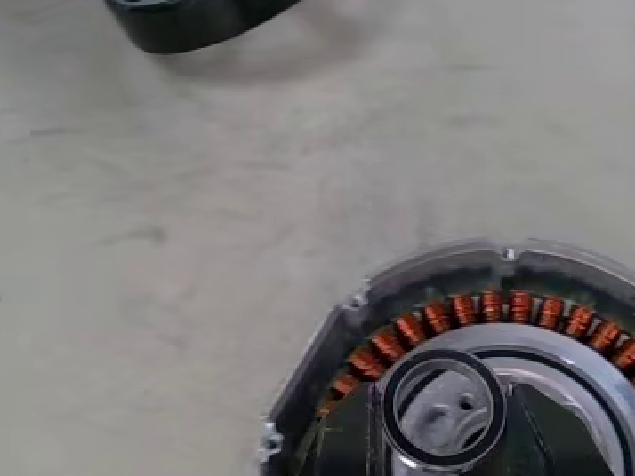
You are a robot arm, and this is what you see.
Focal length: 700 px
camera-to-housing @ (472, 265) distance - 14.2 cm
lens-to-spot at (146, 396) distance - 16.7 cm
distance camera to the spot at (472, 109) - 19.7 cm
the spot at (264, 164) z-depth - 19.9 cm
